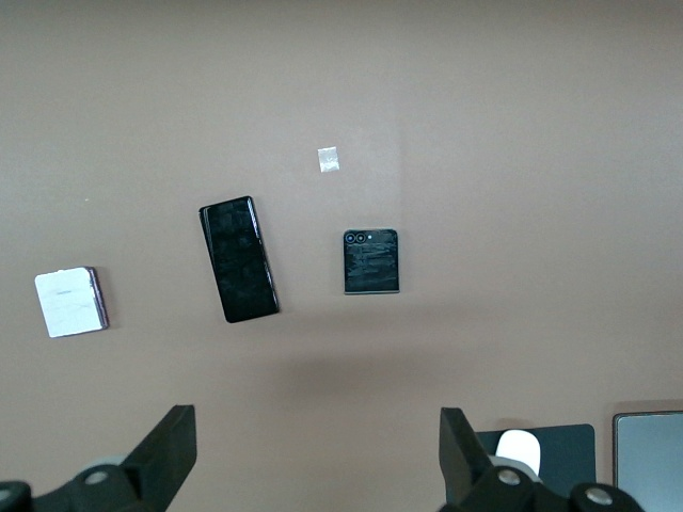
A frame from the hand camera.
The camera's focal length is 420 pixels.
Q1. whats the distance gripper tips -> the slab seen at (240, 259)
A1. 40.0 centimeters

